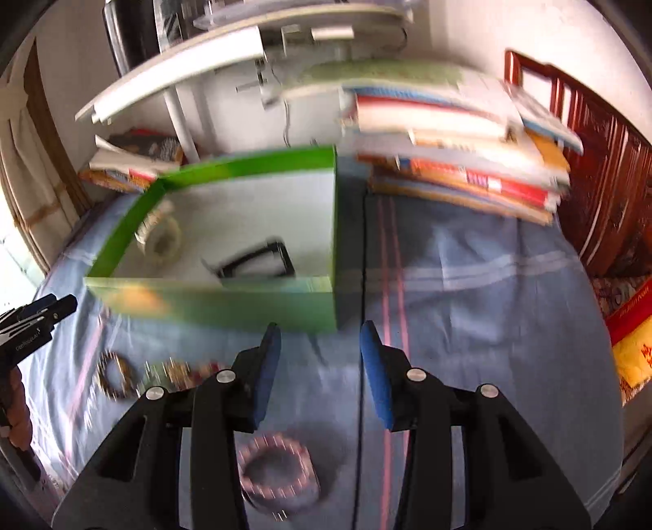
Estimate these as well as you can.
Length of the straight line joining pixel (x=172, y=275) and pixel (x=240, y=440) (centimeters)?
Approx. 20.7 centimeters
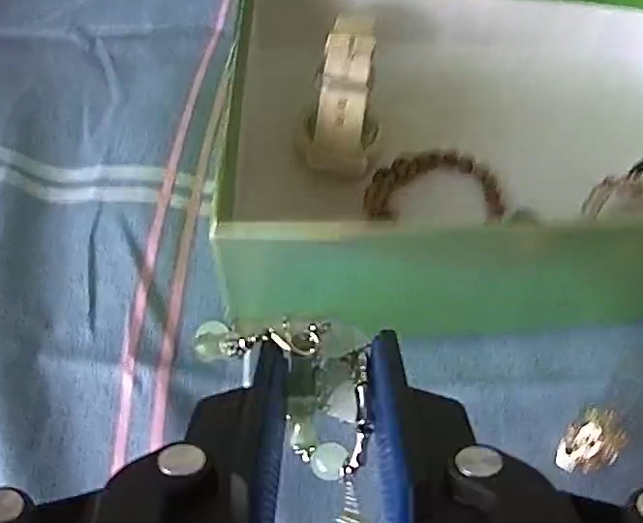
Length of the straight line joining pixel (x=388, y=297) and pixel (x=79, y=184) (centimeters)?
Approx. 16.7 centimeters
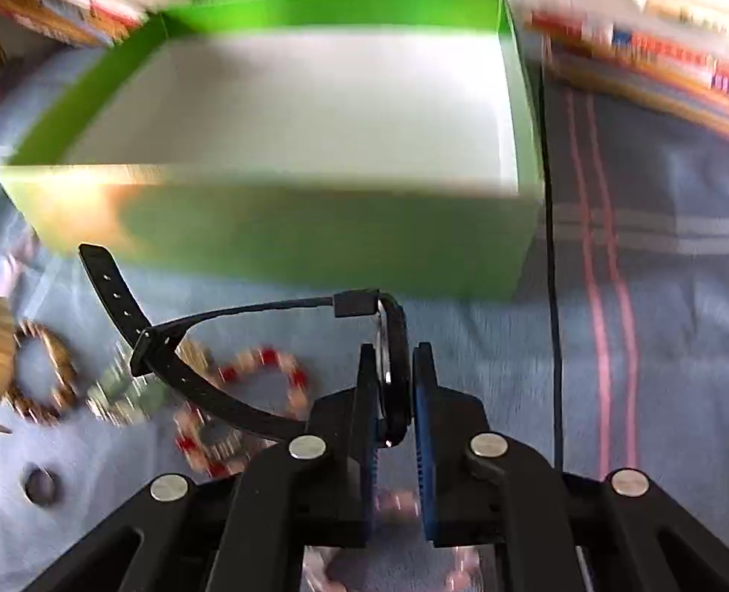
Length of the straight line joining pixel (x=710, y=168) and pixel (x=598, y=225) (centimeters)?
Approx. 10.6 centimeters
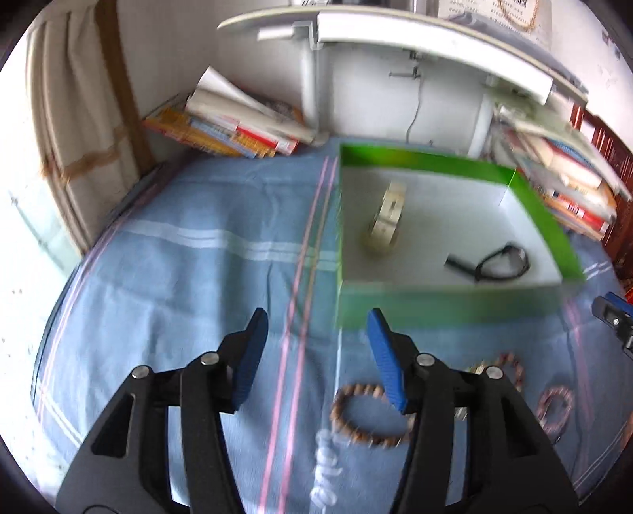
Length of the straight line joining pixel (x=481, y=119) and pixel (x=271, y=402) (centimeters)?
Approx. 55.0 centimeters
